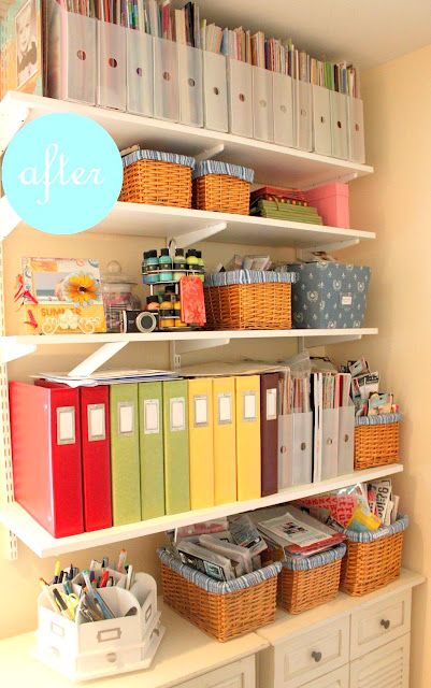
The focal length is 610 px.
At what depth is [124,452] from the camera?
153cm

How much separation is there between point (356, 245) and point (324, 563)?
3.80 feet

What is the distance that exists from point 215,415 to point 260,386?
0.16m

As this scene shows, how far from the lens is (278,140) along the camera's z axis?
6.05 ft

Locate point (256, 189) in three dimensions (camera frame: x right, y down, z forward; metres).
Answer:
(0.14, -0.53, 2.08)

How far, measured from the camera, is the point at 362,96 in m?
2.26

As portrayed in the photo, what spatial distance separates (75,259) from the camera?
1.52 meters

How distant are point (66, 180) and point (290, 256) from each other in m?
1.14

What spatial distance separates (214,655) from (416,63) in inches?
76.8

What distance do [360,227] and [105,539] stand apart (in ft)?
4.84

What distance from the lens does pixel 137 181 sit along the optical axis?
1598 millimetres

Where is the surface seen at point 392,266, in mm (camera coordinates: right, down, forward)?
(635, -279, 2180)

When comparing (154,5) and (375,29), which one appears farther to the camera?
(375,29)

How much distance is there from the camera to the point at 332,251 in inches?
92.0

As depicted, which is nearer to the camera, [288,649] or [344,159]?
[288,649]

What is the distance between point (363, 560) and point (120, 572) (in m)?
0.78

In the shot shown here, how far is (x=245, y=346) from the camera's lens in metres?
2.18

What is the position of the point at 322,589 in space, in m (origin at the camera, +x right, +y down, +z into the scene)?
(0.33, 0.75, 1.87)

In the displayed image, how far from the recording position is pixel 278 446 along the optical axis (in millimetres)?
1815

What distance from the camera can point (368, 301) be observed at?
7.46ft

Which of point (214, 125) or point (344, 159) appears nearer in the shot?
point (214, 125)
